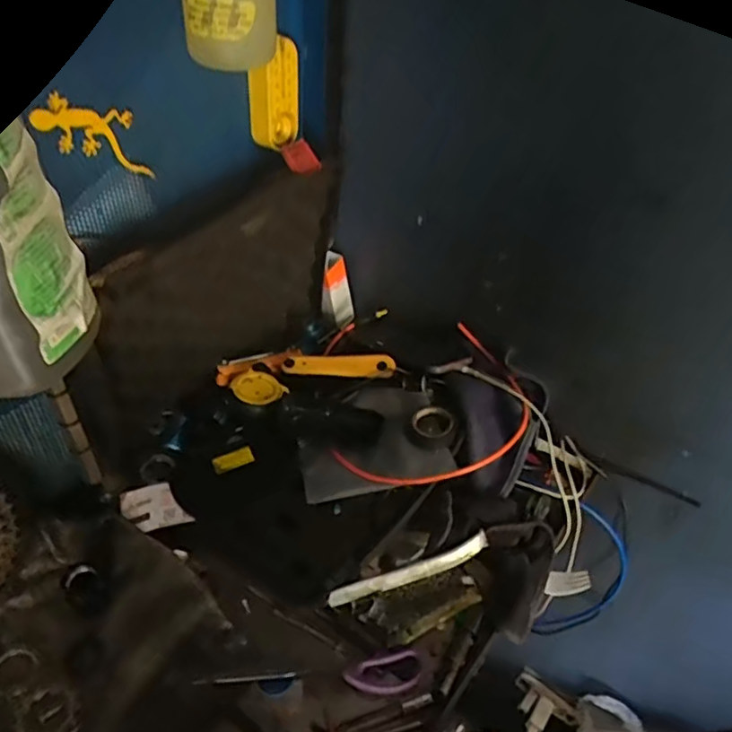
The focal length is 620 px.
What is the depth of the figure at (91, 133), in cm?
50.3
